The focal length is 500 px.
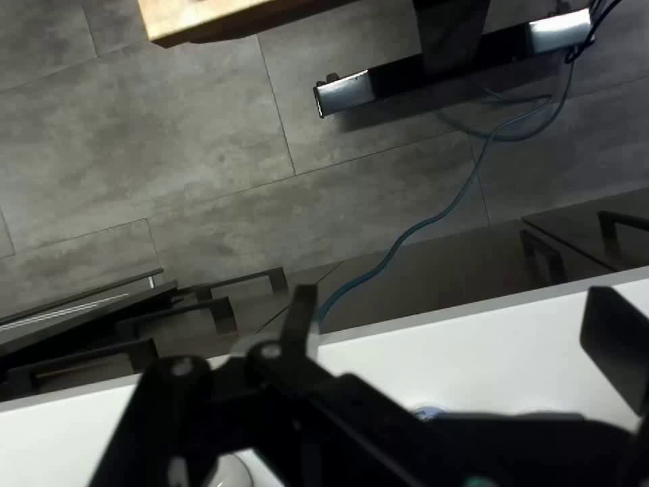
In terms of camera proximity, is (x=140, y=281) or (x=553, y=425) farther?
(x=140, y=281)

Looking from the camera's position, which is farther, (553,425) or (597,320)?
(597,320)

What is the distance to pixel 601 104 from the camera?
106.1 cm

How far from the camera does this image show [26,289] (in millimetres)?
1604

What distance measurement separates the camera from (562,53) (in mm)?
1070

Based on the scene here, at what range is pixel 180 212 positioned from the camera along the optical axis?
1420 mm

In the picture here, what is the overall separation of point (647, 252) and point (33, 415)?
66.2cm

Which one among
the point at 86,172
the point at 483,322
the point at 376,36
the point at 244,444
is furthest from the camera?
the point at 86,172

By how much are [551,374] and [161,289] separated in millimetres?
1016

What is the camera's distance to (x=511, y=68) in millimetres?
1105

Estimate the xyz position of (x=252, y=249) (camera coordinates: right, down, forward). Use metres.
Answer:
(-0.196, 0.018, 1.371)

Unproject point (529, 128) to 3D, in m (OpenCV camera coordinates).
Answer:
(0.468, -0.264, 1.110)

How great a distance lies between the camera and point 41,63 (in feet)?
4.836

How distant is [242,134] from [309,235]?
0.321 meters

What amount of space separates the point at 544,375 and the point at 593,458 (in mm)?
357

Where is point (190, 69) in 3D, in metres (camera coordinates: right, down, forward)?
(-0.353, -0.463, 1.346)

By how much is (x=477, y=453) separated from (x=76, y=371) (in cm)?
70.2

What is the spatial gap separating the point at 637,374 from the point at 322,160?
117.7 centimetres

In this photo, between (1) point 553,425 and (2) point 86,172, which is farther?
(2) point 86,172

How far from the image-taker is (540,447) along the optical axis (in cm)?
8.5

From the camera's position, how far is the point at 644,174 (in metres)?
1.055

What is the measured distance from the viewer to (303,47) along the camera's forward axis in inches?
49.06

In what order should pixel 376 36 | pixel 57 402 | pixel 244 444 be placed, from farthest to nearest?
pixel 376 36 → pixel 57 402 → pixel 244 444
